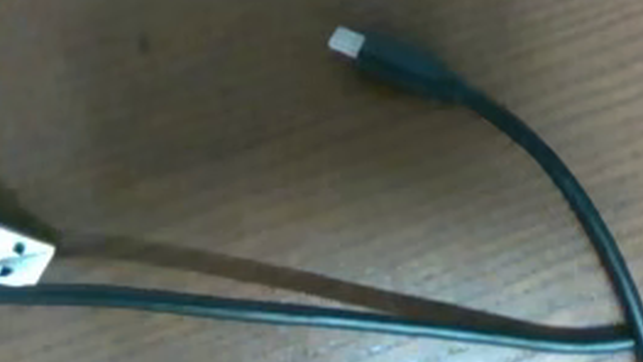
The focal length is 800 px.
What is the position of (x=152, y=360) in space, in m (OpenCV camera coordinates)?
(-0.036, 0.040, 0.192)

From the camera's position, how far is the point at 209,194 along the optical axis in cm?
19.3

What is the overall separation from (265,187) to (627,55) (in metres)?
0.10

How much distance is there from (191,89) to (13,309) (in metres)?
0.06

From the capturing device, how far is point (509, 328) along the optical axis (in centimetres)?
18.9

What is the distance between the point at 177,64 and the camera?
0.642 ft

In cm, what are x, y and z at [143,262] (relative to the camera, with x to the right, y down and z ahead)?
(-3.9, 1.8, 19.3)

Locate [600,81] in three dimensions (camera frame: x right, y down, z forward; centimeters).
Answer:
(7.0, -2.5, 19.2)

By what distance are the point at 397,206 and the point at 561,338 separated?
0.169 feet

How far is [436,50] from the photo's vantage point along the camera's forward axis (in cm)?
19.4

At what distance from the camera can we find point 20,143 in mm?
196

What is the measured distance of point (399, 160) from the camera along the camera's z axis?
7.58 inches

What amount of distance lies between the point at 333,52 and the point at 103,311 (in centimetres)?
7.8

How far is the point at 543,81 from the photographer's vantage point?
192mm

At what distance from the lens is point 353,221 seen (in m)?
0.19

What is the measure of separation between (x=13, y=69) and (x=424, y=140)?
9.4cm

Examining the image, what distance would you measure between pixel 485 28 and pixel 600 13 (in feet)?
0.10

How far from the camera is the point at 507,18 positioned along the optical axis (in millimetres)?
194
